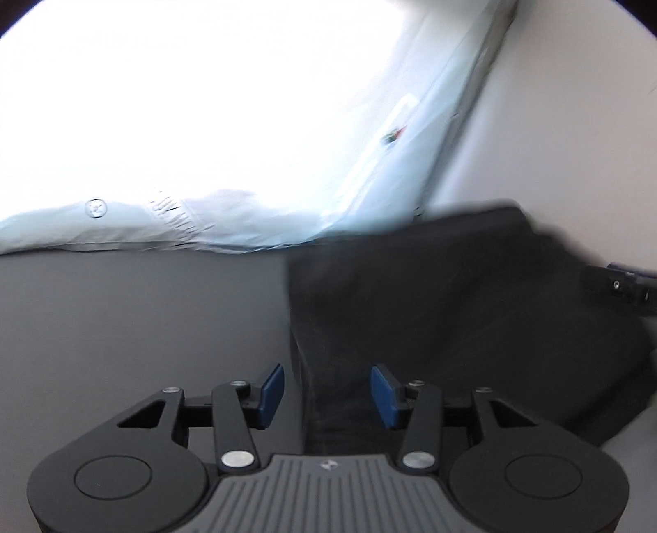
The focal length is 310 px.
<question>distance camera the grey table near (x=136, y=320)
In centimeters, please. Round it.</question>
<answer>28 cm</answer>
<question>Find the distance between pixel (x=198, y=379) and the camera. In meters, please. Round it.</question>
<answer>0.26 m</answer>
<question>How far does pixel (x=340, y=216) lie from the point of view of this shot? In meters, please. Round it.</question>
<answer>0.51 m</answer>
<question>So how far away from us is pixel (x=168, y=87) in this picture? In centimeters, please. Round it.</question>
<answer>29 cm</answer>
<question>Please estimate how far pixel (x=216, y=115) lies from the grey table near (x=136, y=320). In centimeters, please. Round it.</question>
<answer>29 cm</answer>
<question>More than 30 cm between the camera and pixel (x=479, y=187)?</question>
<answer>yes</answer>
